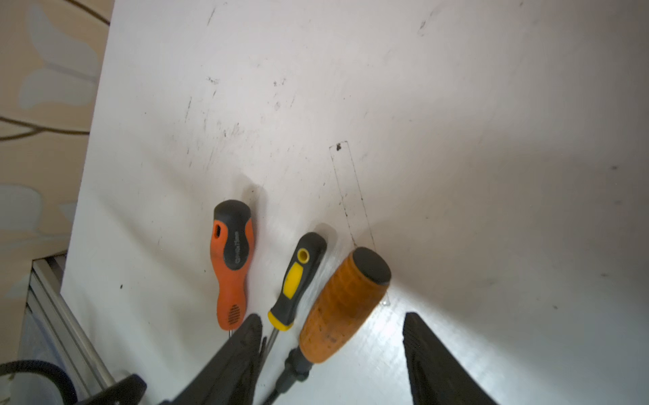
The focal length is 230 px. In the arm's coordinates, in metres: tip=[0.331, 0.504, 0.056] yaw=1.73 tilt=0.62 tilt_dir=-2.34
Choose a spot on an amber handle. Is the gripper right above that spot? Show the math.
Amber handle: pixel (343, 304)
Going straight down, the gripper lands at: (342, 310)
Gap right in the picture ≈ 0.001 m
Gap up in the picture ≈ 0.003 m
Picture right, in the arm's axes = (cos(yaw), sin(yaw)) = (cos(1.73), sin(1.73)) = (-0.159, 0.987)
Picture up, in the arm's axes = (-sin(yaw), cos(yaw)) = (-0.987, -0.159)
Move = gap right × picture right + gap up × picture up = 0.001 × (-0.159, 0.987) + 0.003 × (-0.987, -0.159) = (-0.003, 0.001) m
Goal = tip + move = (0.331, 0.504) + (-0.003, 0.001) = (0.328, 0.505) m
Length of the move = √((-0.003)² + 0.001²) = 0.003 m
Lined up (within 0.02 m)? 0.003 < 0.02, so yes
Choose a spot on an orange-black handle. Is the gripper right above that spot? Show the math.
Orange-black handle: pixel (230, 267)
Going straight down, the gripper lands at: (342, 310)
Gap right in the picture ≈ -0.077 m
Gap up in the picture ≈ 0.010 m
Picture right, in the arm's axes = (cos(yaw), sin(yaw)) = (cos(1.73), sin(1.73)) = (-0.159, 0.987)
Picture up, in the arm's axes = (-sin(yaw), cos(yaw)) = (-0.987, -0.159)
Move = gap right × picture right + gap up × picture up = -0.077 × (-0.159, 0.987) + 0.010 × (-0.987, -0.159) = (0.002, -0.078) m
Goal = tip + move = (0.331, 0.504) + (0.002, -0.078) = (0.333, 0.426) m
Length of the move = √(0.002² + (-0.078)²) = 0.078 m
Lined up (within 0.02 m)? 0.078 ≥ 0.02, so no
